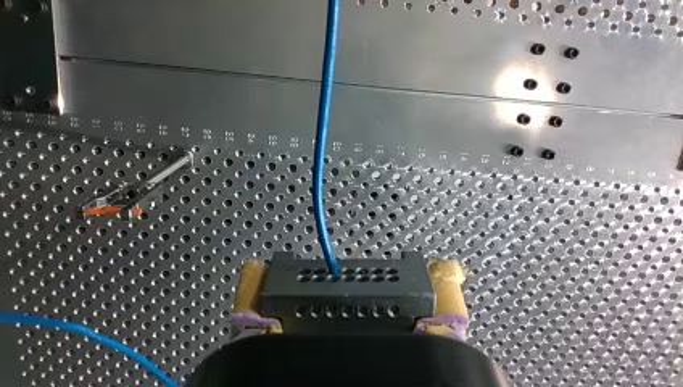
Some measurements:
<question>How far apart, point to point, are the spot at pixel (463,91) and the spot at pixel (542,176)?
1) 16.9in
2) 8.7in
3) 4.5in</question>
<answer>3)</answer>
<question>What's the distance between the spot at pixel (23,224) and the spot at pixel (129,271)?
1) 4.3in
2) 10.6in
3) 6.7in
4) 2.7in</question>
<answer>1)</answer>
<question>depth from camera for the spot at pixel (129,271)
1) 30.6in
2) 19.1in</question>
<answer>2)</answer>
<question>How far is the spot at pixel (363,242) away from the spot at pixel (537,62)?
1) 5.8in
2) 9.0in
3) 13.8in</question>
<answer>2)</answer>
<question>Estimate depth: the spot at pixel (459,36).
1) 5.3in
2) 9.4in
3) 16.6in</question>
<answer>3)</answer>
